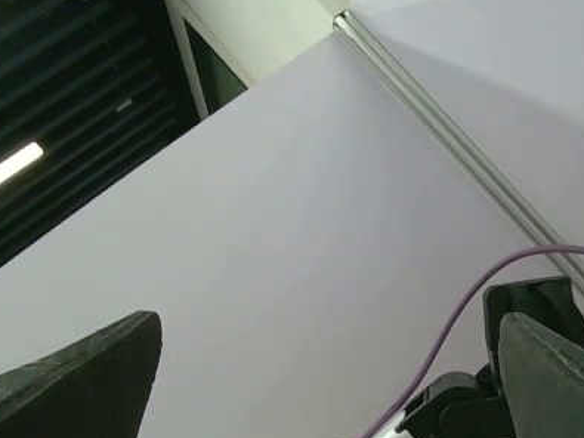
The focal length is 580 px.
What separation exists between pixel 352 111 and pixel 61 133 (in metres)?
2.106

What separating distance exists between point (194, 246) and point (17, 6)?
160.0 centimetres

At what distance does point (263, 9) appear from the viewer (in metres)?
1.672

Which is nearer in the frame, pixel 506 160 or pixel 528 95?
pixel 528 95

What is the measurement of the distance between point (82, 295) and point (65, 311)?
33 millimetres

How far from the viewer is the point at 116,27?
2473 mm

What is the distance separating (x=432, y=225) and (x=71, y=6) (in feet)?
6.131

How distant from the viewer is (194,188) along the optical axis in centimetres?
95.6

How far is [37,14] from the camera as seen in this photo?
2124 millimetres

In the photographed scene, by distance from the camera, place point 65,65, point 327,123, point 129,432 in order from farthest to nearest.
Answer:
point 65,65
point 327,123
point 129,432

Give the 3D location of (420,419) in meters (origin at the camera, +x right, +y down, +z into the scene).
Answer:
(0.099, 0.154, 0.427)

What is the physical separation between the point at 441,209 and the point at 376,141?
0.531 ft

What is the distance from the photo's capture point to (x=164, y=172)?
0.962 m

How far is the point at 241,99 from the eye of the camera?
1002mm

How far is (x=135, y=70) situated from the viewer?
2.767 m

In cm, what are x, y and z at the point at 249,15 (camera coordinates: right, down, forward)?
(-12.5, -61.0, 178.8)

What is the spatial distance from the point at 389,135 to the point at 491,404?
2.134ft

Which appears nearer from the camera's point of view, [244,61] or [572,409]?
[572,409]

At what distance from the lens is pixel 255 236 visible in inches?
36.85

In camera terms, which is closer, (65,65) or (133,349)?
(133,349)

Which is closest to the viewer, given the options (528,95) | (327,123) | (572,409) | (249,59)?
(572,409)

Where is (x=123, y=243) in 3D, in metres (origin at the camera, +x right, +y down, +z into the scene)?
(-0.261, 0.039, 0.928)

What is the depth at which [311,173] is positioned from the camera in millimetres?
969
